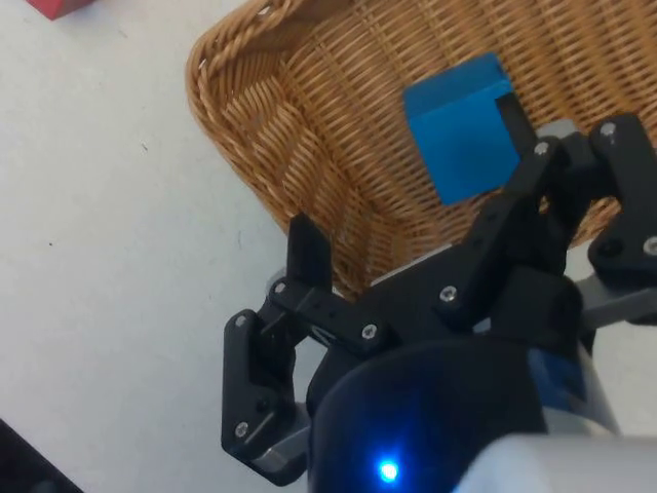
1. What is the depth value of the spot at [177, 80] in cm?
37.1
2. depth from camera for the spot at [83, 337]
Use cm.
49.3
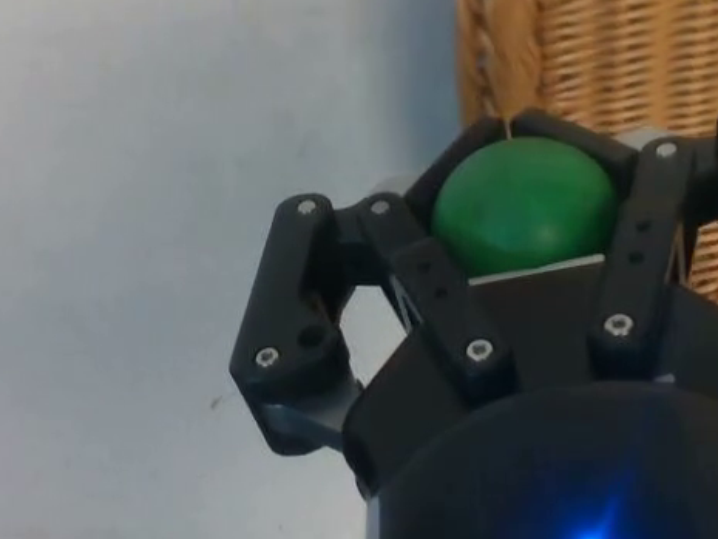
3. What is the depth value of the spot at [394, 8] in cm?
35.0
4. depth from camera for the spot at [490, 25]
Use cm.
28.1
